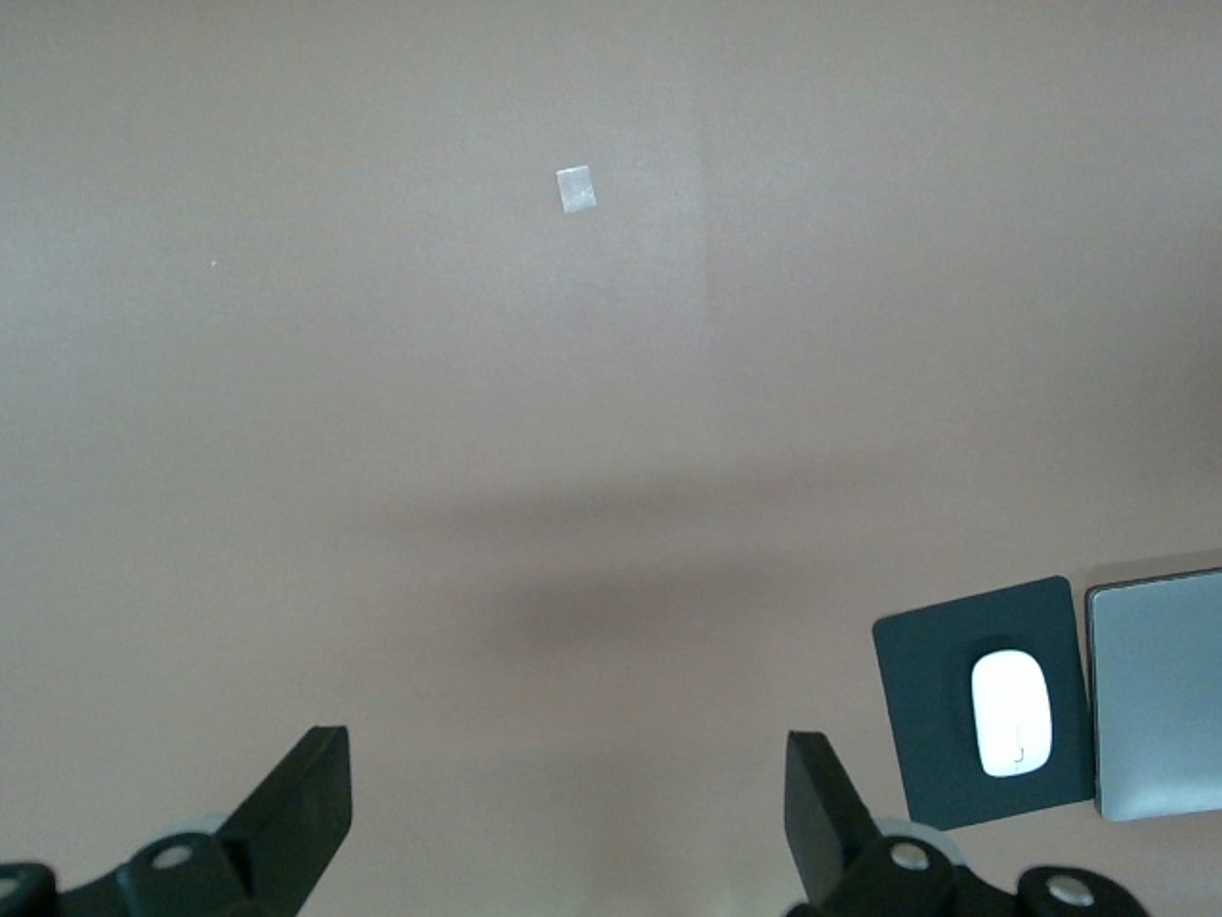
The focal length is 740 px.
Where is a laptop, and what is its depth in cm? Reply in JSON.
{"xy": [1158, 698], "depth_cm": 60.2}
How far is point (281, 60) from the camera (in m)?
0.53
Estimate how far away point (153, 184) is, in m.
0.55
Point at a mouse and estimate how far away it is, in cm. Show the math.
Location: (1012, 713)
Edge pixels: (973, 717), (1049, 708)
Apparent size = √((1049 − 973)² + (717 − 708)²) = 77 px
True size ≈ 6.1 cm
Distance = focal length × true size / apparent size = 740 × 6.1 / 77 = 58.6 cm
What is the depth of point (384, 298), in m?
0.56
